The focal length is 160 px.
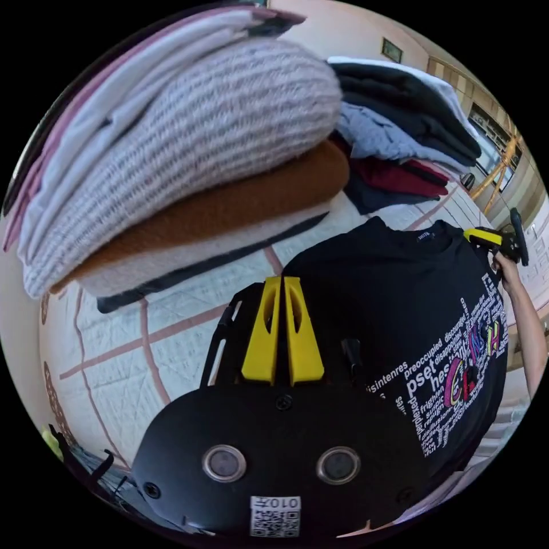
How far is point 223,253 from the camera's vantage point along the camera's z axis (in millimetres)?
178

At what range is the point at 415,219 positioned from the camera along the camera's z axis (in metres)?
0.257

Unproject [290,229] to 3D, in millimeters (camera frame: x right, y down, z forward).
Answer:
(17, -67, 204)

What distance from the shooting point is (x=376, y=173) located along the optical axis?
0.677ft

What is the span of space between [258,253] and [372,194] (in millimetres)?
229

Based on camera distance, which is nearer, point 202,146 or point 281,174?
point 202,146

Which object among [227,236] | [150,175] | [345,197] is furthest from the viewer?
[345,197]

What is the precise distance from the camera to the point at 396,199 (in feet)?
0.785

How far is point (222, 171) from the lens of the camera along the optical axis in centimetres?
9.1

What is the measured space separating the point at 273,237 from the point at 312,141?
12.0cm

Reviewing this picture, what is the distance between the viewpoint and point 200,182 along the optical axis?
0.090m

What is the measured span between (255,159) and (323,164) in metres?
0.087

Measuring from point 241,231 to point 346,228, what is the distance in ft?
0.551

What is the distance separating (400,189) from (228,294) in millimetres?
337

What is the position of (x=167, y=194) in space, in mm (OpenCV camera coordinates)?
(-72, -56, 82)

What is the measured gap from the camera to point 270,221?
16.8 centimetres

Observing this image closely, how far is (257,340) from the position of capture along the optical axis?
7.6 cm

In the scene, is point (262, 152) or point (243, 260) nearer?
point (262, 152)

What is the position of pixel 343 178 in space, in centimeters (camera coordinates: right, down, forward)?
(7.9, -12.3, 16.0)

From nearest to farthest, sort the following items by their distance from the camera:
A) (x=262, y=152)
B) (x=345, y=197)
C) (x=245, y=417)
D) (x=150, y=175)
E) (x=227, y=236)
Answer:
(x=245, y=417) < (x=150, y=175) < (x=262, y=152) < (x=227, y=236) < (x=345, y=197)

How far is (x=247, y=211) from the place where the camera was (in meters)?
0.137

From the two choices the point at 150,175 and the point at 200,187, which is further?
the point at 200,187

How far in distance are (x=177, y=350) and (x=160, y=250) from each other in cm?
11.7
